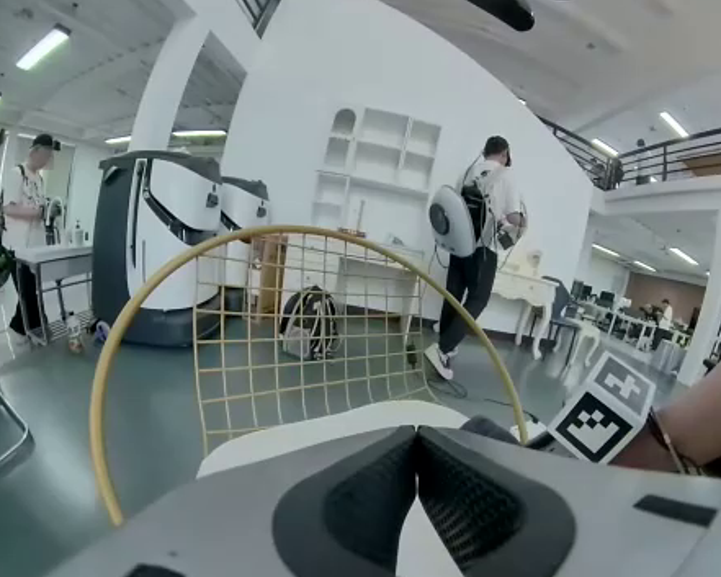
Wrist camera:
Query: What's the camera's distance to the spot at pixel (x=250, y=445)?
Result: about 12.6 inches
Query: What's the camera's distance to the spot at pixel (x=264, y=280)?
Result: about 71.8 inches
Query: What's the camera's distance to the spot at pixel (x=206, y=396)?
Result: about 40.3 inches
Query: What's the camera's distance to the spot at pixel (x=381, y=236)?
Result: about 86.8 inches
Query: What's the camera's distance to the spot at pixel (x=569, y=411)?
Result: about 6.2 inches
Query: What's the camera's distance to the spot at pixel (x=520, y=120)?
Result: about 75.6 inches
